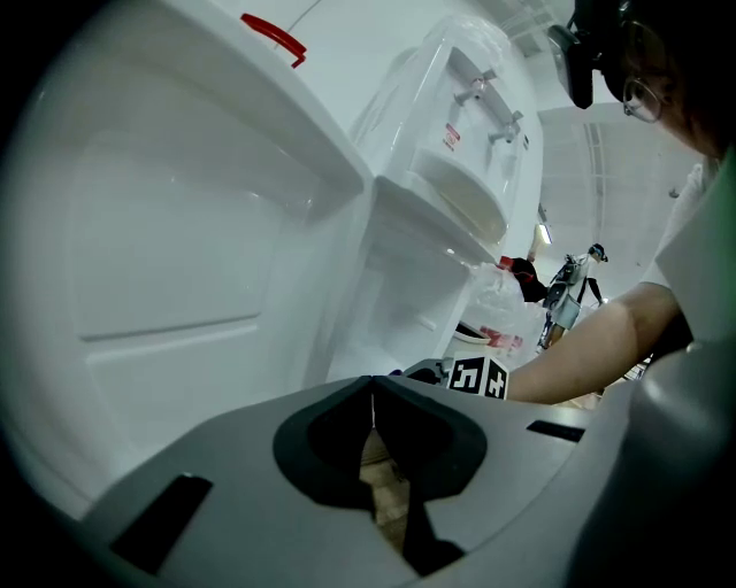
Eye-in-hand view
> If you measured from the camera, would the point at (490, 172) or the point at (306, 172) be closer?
The point at (306, 172).
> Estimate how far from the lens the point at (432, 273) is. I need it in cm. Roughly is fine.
Approx. 37 cm.
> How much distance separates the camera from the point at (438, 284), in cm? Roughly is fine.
Approx. 36 cm.
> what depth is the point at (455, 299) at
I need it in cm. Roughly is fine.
Approx. 34 cm.
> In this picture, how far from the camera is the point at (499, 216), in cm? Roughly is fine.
Approx. 20 cm.
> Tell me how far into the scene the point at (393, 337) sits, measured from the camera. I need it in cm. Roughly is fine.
Approx. 43 cm.
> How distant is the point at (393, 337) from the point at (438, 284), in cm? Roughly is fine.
Approx. 17 cm.
